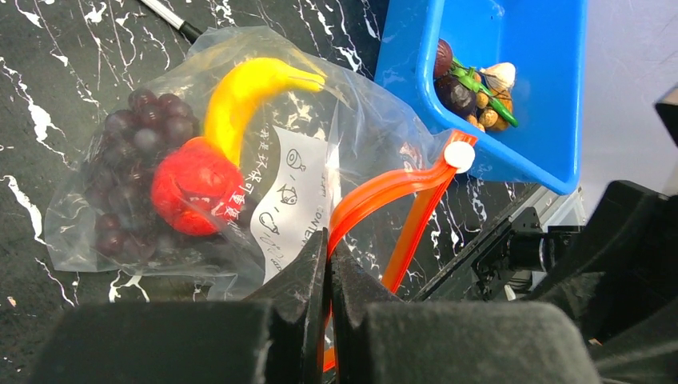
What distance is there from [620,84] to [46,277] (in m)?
0.828

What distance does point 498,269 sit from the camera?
549mm

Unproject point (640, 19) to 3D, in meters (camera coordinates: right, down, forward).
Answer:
(0.484, -0.276, 0.537)

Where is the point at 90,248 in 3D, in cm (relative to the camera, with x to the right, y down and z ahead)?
(-18.9, 4.1, 26.7)

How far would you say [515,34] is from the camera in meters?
0.584

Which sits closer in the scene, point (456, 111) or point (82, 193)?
point (82, 193)

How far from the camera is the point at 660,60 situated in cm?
54.3

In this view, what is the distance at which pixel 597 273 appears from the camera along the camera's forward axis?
186mm

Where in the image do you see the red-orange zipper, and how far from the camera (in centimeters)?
(384,192), 12.9 centimeters

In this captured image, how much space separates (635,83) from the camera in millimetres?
578

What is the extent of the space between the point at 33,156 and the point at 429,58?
334 mm

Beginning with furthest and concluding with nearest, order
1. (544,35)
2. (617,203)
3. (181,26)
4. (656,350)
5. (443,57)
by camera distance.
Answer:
1. (544,35)
2. (443,57)
3. (181,26)
4. (617,203)
5. (656,350)

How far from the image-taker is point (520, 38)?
0.577 meters

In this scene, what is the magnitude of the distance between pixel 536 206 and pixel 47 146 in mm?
705

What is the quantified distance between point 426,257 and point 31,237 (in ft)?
1.372

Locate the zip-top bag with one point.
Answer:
(352, 136)

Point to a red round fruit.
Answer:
(196, 184)

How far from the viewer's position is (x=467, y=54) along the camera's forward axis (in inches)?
21.64

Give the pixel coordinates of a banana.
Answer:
(240, 96)

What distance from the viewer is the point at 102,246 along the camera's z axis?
0.857 feet

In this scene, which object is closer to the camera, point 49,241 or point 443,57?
point 49,241
